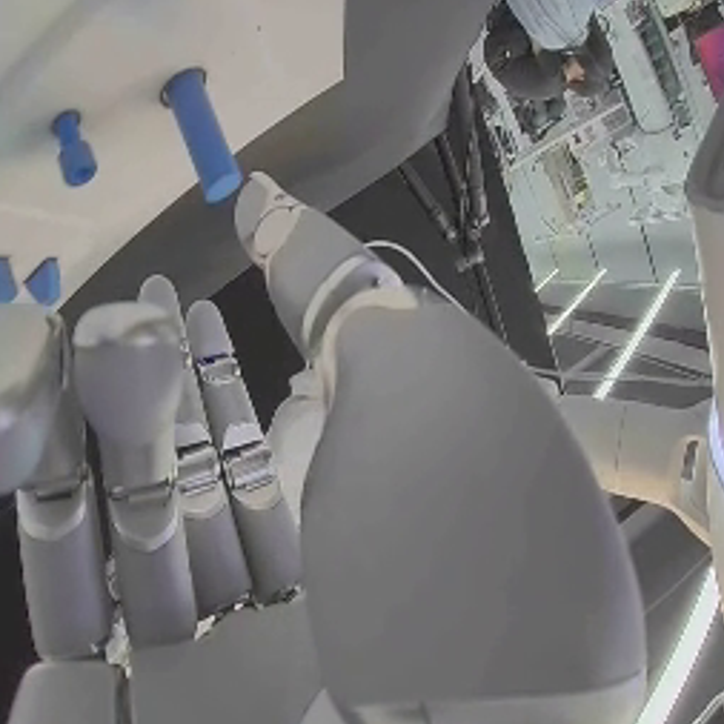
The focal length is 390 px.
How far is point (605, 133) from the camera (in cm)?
241.7
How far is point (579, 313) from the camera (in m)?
3.800
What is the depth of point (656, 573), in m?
2.383
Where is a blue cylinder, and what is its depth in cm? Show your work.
Pixel: (184, 93)
Endpoints: (178, 73), (224, 199)
Apparent size = sqrt((224 - 178)^2 + (199 - 73)^2) = 134 px
Physical size: about 4.7 cm
Depth = focal length * physical size / apparent size = 390 * 4.7 / 134 = 13.7 cm
